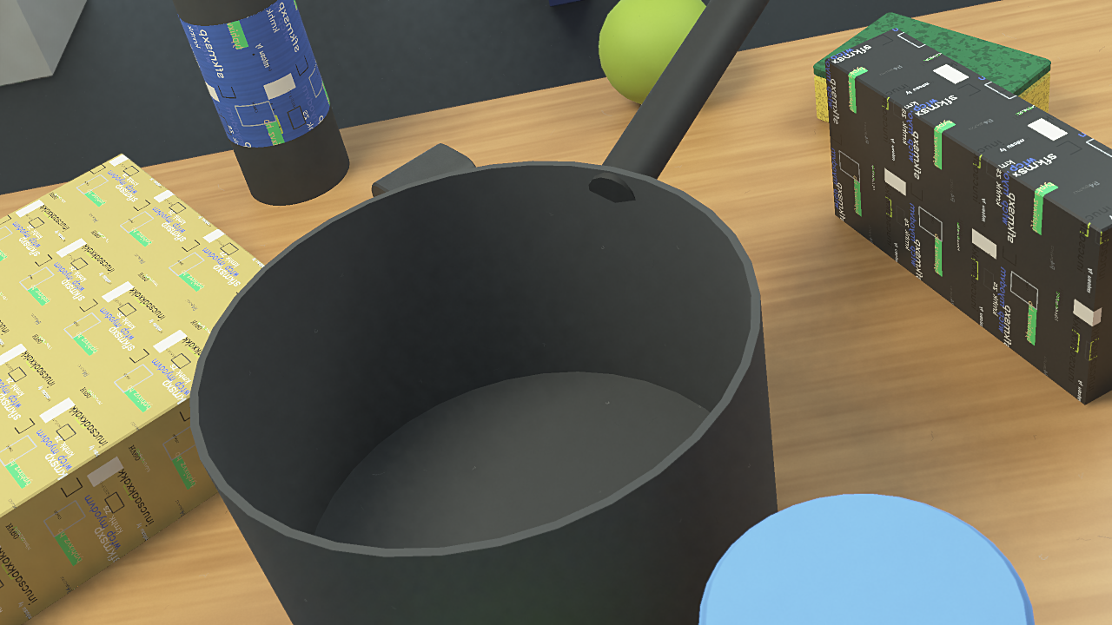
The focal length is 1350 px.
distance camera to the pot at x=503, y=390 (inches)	23.8
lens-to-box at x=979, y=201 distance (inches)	21.4
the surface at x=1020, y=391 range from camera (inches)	21.7
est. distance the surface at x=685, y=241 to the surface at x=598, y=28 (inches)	85.2
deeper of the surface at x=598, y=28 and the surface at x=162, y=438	surface at x=598, y=28
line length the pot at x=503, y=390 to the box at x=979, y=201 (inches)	8.6
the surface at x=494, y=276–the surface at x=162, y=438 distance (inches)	6.1
